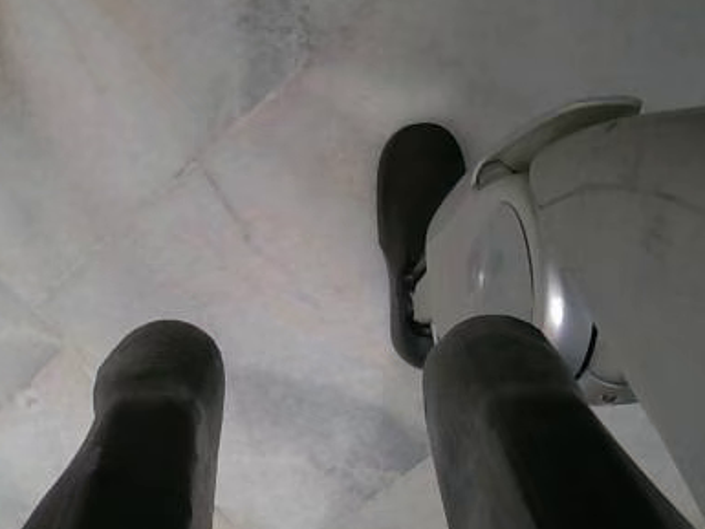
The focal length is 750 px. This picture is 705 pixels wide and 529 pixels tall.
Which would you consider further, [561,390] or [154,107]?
[154,107]

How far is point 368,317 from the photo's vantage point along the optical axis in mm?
606

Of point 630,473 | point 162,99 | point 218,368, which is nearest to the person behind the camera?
point 630,473

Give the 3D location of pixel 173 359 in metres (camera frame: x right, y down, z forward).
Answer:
(-0.021, 0.011, 0.086)

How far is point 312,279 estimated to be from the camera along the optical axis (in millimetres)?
599

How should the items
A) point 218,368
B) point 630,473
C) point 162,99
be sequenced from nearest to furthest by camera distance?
point 630,473, point 218,368, point 162,99

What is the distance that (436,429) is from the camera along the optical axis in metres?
0.101

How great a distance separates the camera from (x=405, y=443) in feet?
2.042

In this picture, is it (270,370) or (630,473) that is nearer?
(630,473)

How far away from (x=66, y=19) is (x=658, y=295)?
0.525 meters

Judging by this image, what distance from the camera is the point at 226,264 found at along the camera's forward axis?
59.3 centimetres

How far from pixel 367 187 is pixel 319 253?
0.063m

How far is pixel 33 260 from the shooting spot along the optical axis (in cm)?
58.5

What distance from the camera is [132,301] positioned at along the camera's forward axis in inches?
23.34

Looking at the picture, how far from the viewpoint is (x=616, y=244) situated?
0.181 metres

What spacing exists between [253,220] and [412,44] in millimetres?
178

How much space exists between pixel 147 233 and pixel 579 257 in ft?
1.460

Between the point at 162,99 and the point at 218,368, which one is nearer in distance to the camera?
the point at 218,368

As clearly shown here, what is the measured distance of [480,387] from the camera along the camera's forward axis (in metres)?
0.086

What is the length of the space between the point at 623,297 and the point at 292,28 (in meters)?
0.448

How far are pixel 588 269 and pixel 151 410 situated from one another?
0.471 feet

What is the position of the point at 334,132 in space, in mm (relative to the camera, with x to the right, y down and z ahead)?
(-15, -101, 583)

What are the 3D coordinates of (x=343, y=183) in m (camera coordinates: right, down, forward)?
(-0.008, -0.062, 0.589)
